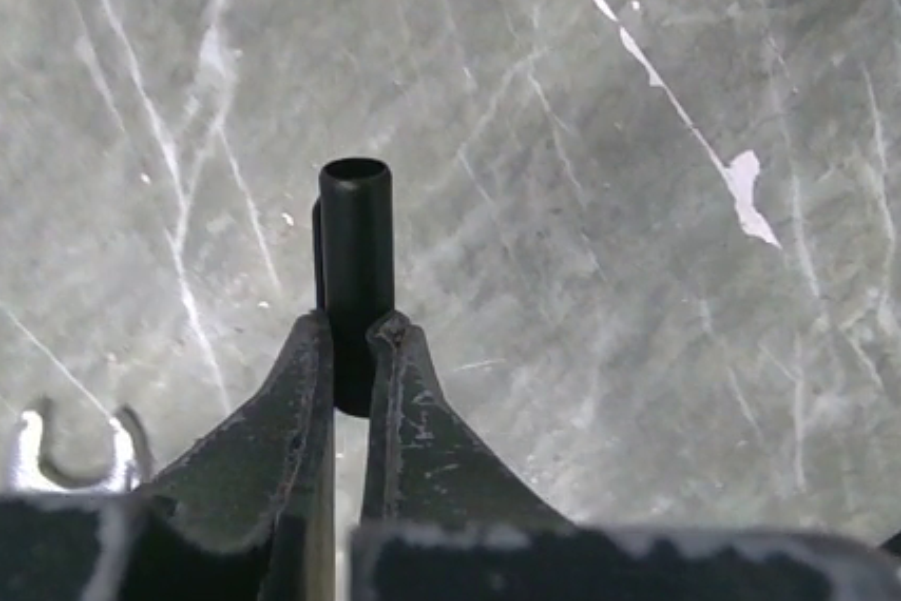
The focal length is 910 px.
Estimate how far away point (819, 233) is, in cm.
29.7
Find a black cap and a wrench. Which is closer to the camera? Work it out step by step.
Black cap: at (355, 251), depth: about 13.6 cm
Wrench: at (30, 462), depth: about 30.7 cm
Depths: 13.6 < 30.7
Closer to the camera: black cap
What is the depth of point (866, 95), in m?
0.294
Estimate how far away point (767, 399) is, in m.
0.301
